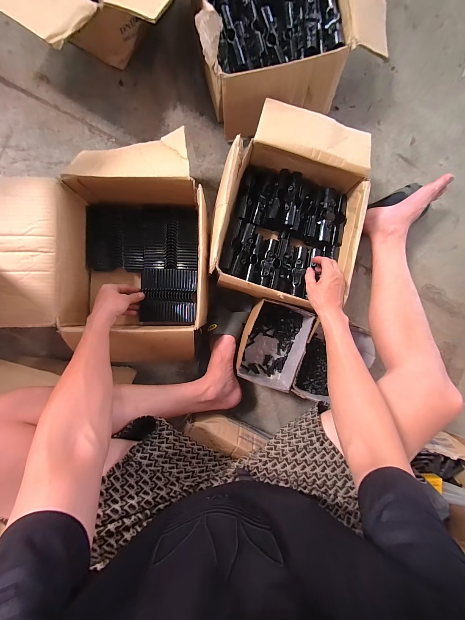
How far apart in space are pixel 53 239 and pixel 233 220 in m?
0.384

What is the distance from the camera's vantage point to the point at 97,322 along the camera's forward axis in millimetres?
439

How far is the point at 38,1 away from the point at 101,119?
0.632ft

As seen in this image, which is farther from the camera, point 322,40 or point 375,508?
point 322,40

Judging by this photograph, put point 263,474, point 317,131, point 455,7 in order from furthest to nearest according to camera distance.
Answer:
point 455,7 > point 317,131 > point 263,474

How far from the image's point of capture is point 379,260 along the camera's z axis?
23.36 inches

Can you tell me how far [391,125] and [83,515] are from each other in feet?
3.379

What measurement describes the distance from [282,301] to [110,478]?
0.433 metres

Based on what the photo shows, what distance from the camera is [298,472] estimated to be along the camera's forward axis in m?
0.430

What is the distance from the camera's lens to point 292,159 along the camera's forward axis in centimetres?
58.9

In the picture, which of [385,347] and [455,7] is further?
[455,7]

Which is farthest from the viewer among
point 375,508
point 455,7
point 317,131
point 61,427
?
point 455,7

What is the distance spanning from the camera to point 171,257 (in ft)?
1.968

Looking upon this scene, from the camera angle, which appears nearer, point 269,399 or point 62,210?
point 62,210

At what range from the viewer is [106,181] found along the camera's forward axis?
1.690 feet

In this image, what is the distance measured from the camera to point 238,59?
1.756 feet

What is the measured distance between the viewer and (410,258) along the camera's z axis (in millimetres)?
699

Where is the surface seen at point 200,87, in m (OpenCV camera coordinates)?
(-0.085, -0.592, 0.640)

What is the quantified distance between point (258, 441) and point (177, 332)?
1.024 ft

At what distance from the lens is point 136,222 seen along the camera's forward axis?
0.619 m

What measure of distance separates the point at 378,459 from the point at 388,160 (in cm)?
75.3

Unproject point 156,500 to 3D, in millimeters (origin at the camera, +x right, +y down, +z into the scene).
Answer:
(-120, 300, 379)

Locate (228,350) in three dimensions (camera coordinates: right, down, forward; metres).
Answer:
(-0.010, 0.094, 0.568)
